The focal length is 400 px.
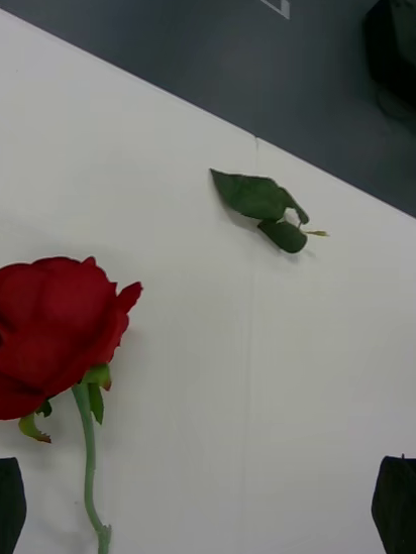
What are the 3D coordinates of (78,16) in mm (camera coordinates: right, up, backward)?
(-422, 850, -1260)

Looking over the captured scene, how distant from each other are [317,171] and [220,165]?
131mm

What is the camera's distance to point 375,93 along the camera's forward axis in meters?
2.23

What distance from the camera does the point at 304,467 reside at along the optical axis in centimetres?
29.8

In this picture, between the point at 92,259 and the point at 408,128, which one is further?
the point at 408,128

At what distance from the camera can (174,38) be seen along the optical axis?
1.50m

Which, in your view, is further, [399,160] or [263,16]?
[399,160]

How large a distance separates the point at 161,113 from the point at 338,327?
25.0 cm

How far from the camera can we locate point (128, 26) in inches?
54.38

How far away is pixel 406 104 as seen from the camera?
238.0 centimetres

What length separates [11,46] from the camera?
0.956ft

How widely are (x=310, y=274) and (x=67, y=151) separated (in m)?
0.23

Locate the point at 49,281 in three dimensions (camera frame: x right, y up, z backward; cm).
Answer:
(-7.5, -0.2, -18.6)

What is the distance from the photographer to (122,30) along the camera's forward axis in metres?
1.36

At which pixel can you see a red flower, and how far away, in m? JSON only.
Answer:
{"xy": [50, 333], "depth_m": 0.179}

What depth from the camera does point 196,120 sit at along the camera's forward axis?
1.191 feet

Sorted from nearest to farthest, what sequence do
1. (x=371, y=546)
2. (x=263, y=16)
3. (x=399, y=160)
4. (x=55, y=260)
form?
(x=55, y=260) → (x=371, y=546) → (x=263, y=16) → (x=399, y=160)

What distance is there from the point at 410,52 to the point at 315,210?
2.37m
